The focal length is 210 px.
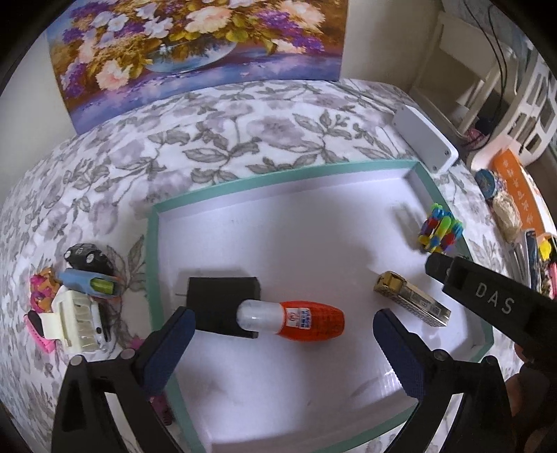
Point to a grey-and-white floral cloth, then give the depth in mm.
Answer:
[222, 132], 242 mm

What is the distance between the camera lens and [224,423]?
0.407 feet

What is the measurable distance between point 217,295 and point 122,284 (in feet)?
0.38

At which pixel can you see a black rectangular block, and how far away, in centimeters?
(222, 300), 13.6 centimeters

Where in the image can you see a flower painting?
(194, 45)

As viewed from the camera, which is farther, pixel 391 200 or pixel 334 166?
pixel 391 200

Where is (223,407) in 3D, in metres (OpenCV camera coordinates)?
(-0.047, 0.129, 0.130)

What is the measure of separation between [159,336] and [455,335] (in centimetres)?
25.4

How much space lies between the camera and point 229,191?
0.18 metres

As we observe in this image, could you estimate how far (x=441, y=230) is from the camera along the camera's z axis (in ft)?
0.51

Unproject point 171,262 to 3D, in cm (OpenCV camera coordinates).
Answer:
(-9.9, 1.6, 17.4)

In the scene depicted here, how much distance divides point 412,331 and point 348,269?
0.284 feet

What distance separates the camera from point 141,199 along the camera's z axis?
0.657 ft

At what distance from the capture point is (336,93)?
305mm

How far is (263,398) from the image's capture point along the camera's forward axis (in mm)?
135

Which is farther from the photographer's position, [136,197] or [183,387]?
[136,197]

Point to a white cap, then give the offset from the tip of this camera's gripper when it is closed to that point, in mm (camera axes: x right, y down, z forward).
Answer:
(259, 316), offset (-13, 6, -13)

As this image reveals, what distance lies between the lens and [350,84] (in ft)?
1.08

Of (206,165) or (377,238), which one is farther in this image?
(206,165)

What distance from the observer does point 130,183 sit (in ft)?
0.68

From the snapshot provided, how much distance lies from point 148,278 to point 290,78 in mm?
402
